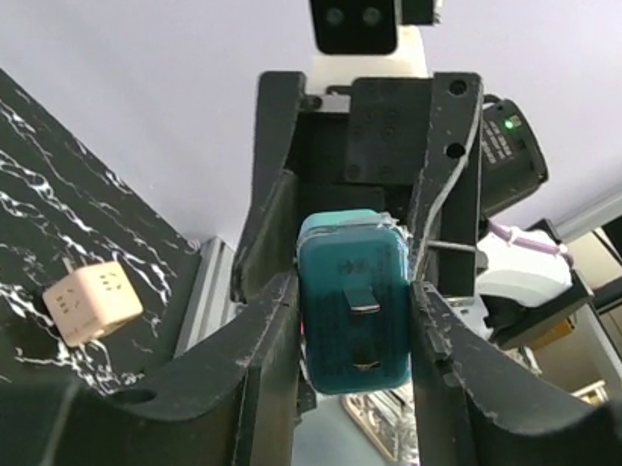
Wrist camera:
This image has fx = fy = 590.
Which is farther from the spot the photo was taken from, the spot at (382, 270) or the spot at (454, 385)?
the spot at (382, 270)
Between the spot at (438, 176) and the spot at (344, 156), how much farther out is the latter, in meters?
0.05 m
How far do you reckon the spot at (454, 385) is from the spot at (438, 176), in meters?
0.15 m
